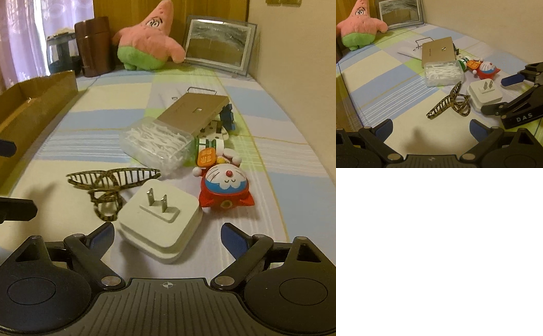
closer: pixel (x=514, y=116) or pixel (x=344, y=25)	pixel (x=514, y=116)
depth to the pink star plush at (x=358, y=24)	37 centimetres
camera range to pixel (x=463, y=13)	44 centimetres
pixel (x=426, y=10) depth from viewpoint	57 centimetres
